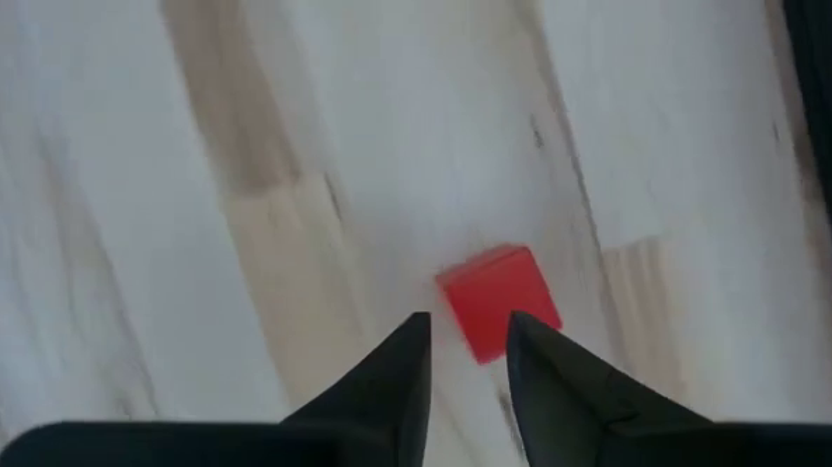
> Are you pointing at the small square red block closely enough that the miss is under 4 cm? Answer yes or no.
yes
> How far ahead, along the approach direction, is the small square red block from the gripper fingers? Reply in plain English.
Along the tool axis, the small square red block sits beyond the tool tip by 3.7 cm.
